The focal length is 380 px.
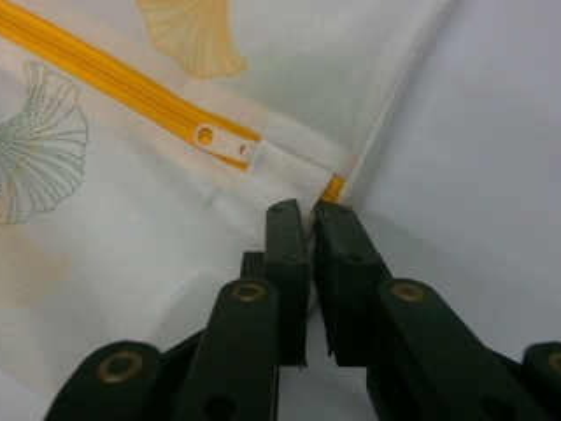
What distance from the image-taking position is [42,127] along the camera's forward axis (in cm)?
12.3

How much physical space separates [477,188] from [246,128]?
7.7 centimetres

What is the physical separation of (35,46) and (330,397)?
14.9 cm

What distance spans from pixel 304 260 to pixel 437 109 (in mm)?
83

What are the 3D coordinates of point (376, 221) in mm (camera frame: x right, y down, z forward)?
(30, 4, 121)

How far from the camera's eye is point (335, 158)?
0.109m

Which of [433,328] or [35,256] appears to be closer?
[433,328]

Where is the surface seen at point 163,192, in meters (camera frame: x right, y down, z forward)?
(-0.036, -0.006, 0.117)

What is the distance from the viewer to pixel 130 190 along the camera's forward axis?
11.9 centimetres

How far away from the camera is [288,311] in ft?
0.250

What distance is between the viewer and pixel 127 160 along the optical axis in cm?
11.9

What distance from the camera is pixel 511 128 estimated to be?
12.6 cm

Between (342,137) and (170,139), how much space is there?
0.172 ft

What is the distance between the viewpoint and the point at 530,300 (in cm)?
11.8

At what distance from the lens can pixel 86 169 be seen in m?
0.122

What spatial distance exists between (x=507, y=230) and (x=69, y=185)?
141mm

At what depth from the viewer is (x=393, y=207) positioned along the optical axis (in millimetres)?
125

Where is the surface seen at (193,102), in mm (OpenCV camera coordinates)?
(-27, -33, 118)

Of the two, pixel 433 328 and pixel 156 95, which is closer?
pixel 433 328

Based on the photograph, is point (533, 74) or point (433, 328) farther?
point (533, 74)
